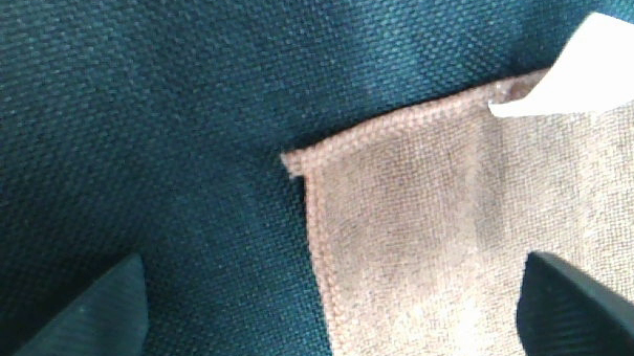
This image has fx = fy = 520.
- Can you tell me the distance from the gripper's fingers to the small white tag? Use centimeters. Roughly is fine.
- 8 cm.
